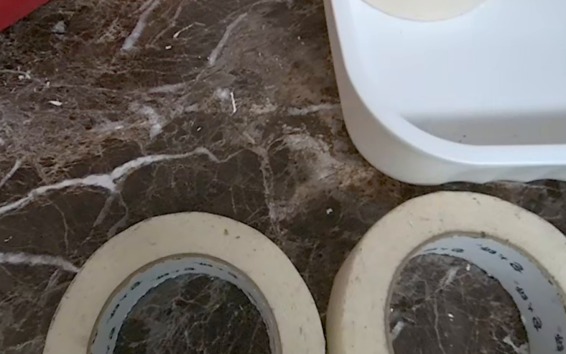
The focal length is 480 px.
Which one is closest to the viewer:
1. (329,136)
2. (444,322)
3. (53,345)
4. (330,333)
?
(53,345)

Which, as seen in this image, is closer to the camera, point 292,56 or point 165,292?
point 165,292

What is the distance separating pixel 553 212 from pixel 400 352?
11.0 cm

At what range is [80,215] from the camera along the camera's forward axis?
248 mm

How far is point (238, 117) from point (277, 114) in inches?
0.90

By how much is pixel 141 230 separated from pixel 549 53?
25.6 centimetres

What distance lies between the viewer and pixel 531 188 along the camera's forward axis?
275 mm

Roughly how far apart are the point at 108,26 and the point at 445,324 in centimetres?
24.6

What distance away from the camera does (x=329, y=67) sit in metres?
0.291

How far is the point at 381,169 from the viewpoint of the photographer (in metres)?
0.250

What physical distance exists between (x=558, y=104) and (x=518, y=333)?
0.125 m

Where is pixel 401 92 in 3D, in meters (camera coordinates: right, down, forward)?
(0.067, -0.046, 0.286)

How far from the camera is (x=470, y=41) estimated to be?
11.88 inches

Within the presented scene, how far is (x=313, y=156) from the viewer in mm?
271

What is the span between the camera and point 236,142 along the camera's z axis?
10.62 inches

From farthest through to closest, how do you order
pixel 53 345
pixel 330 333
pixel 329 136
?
pixel 329 136 > pixel 330 333 > pixel 53 345

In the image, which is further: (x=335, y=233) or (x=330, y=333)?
(x=335, y=233)

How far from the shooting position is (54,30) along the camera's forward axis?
284 millimetres

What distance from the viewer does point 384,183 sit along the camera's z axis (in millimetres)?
269

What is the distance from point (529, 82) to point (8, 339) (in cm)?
31.0

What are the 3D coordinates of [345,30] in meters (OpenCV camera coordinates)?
(0.026, -0.060, 0.213)

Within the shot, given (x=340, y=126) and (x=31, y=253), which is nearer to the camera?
(x=31, y=253)

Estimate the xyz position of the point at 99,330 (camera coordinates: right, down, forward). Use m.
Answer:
(-0.079, 0.061, 0.201)
